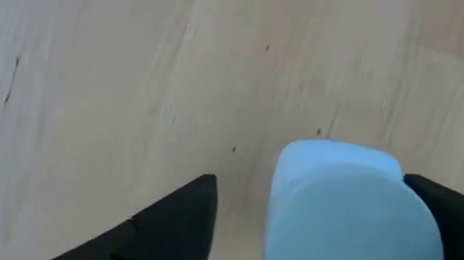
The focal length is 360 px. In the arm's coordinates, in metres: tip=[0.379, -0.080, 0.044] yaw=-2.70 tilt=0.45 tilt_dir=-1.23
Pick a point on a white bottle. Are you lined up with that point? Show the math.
White bottle: pixel (354, 243)
Going straight down, the gripper lands at: (308, 194)
Gap right in the picture ≈ 0.004 m
Gap up in the picture ≈ -0.008 m
Picture right, in the arm's axes = (cos(yaw), sin(yaw)) = (cos(-2.70), sin(-2.70)) = (-0.904, -0.427)
Picture up, in the arm's axes = (-sin(yaw), cos(yaw)) = (0.427, -0.904)
Move = gap right * picture right + gap up * picture up = 0.004 * (-0.904, -0.427) + (-0.008) * (0.427, -0.904) = (-0.007, 0.006) m
Goal = tip + move = (0.379, -0.080) + (-0.007, 0.006) = (0.372, -0.074) m
Distance to move = sqrt((-0.007)^2 + 0.006^2) = 0.009 m
Lined up (within 0.02 m)? 0.009 < 0.02, so yes
